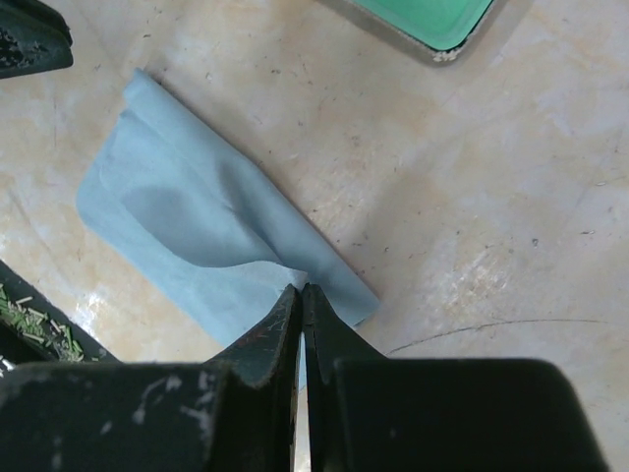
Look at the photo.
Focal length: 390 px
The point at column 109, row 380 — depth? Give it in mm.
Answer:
33
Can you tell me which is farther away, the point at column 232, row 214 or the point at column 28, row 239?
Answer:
point at column 28, row 239
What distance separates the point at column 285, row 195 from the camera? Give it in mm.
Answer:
157
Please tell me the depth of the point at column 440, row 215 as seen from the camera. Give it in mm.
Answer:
146
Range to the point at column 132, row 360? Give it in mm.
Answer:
182
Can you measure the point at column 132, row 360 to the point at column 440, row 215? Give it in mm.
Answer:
154
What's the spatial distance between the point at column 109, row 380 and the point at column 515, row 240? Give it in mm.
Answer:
143
